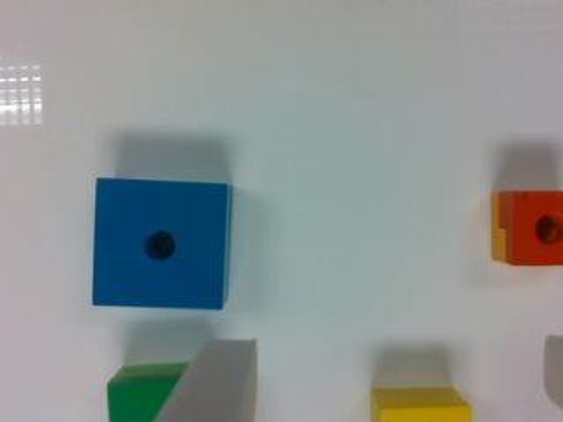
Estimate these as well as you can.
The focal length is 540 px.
How far away from the viewer does the blue block at pixel (160, 248) sit? In inches, please. A rough figure will do. 12 inches
Find the true width of the blue block at pixel (160, 248). In inches, please. A rough figure will do. 3 inches
What's the length of the vector from the blue block at pixel (160, 248) to the orange-topped block at pixel (526, 217)? In inches, please. A rough figure will do. 8 inches
I want to know how far the orange-topped block at pixel (526, 217) is from the camera. In inches, please. A rough figure will do. 11 inches
